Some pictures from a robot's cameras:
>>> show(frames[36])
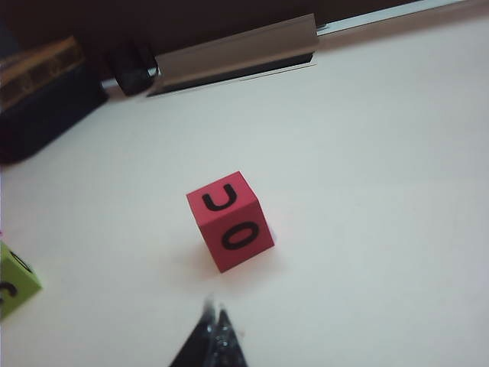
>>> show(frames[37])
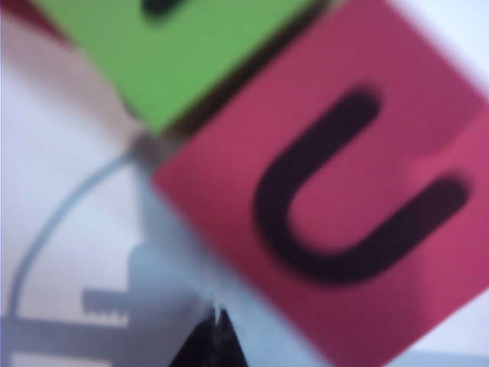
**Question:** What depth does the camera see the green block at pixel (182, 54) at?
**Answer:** 59 millimeters.

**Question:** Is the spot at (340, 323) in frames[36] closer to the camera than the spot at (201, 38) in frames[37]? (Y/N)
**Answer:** N.

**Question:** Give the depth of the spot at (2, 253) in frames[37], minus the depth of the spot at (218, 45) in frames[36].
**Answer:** -602 millimeters.

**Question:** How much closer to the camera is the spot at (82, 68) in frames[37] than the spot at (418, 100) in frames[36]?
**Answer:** 277 millimeters.

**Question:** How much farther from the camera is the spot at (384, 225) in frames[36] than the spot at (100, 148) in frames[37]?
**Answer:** 152 millimeters.

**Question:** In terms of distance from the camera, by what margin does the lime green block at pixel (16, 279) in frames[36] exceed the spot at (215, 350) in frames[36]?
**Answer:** 254 millimeters.

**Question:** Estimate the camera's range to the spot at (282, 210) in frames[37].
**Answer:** 58 millimeters.

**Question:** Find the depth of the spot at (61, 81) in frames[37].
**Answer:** 115 millimeters.

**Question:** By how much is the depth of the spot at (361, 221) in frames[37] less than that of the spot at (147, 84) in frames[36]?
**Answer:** 760 millimeters.

